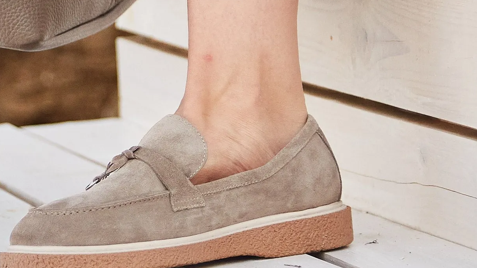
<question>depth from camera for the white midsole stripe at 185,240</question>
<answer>1.4 m</answer>
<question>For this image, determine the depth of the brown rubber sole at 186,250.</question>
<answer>1.4 m</answer>
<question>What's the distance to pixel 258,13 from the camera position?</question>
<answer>1.5 m</answer>
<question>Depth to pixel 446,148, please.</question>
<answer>1.5 m</answer>
